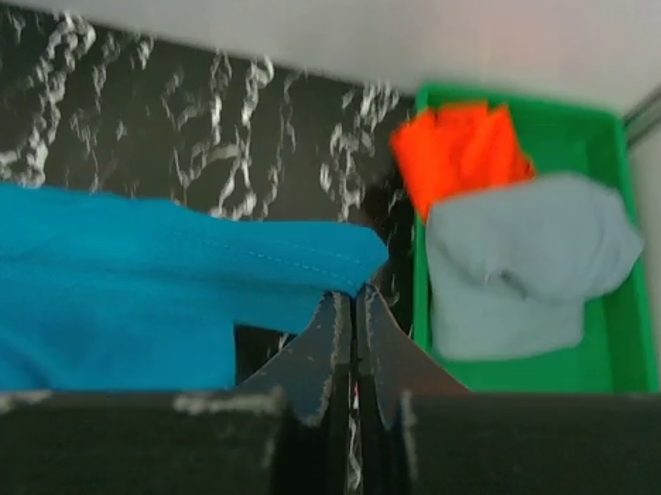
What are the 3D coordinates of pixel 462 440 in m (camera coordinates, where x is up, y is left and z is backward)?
(-0.011, -0.008, -0.032)

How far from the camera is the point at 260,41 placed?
0.62 metres

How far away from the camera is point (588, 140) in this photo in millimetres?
655

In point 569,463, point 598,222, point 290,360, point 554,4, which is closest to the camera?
point 569,463

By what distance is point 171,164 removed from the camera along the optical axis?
597 millimetres

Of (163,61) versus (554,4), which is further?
(163,61)

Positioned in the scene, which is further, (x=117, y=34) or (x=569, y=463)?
(x=117, y=34)

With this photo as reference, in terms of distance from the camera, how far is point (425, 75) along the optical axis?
0.63 meters

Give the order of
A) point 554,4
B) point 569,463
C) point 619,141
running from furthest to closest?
point 619,141 > point 554,4 > point 569,463

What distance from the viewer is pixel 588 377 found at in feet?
1.88

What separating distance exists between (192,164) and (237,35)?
159 millimetres

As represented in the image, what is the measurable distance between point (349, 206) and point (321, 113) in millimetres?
120

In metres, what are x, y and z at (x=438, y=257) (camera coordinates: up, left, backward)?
(-0.009, -0.099, -0.503)

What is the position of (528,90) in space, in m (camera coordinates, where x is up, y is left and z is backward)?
(0.181, -0.229, -0.620)

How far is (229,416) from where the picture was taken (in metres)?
0.03

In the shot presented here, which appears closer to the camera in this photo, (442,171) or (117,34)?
(442,171)

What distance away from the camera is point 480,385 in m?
0.56

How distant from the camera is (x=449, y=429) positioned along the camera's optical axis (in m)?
0.03

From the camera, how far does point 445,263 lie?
1.639ft

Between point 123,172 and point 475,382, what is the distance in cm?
42.4

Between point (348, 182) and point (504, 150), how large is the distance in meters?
0.17

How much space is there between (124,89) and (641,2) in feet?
1.75

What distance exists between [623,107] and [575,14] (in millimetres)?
168
